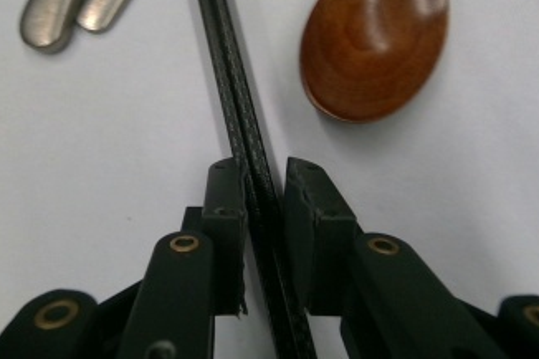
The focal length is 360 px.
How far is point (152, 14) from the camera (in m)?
0.13
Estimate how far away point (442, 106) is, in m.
0.12
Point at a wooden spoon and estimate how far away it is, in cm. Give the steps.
Position in the image: (374, 37)
Edges: (301, 42), (443, 42)
Size in pixels = 443 - 301 = 142 px
Physical size ~ 4.4 cm
Depth = focal length * physical size / size in pixels = 360 * 4.4 / 142 = 11.2 cm
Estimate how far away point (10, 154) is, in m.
0.12
